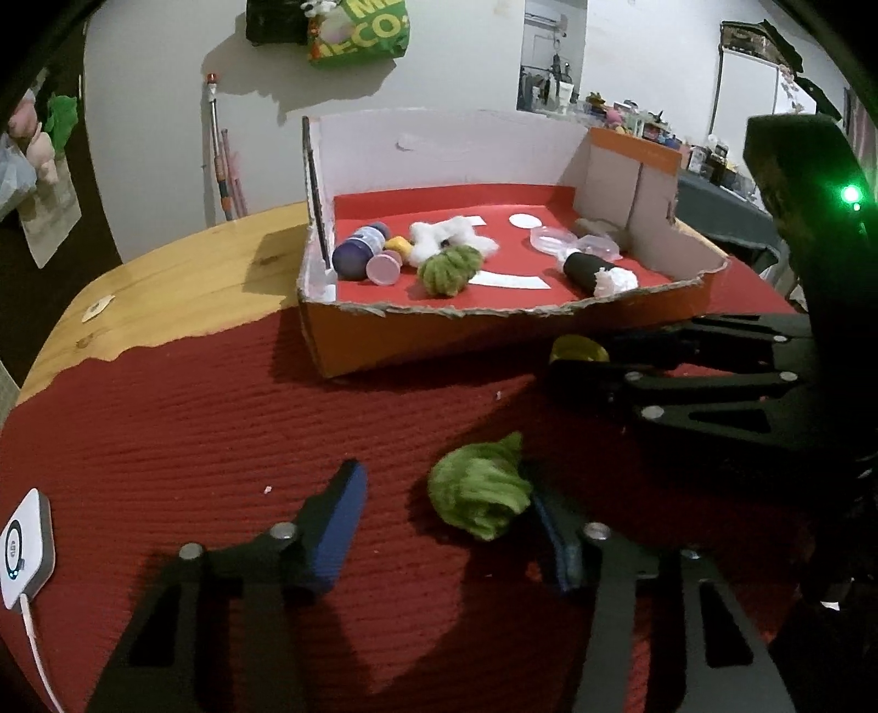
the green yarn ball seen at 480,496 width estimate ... 3.2 centimeters.
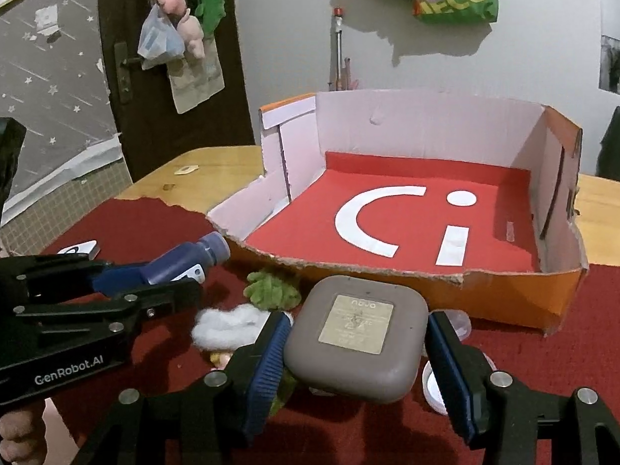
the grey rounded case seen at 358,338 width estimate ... 4.6 centimeters.
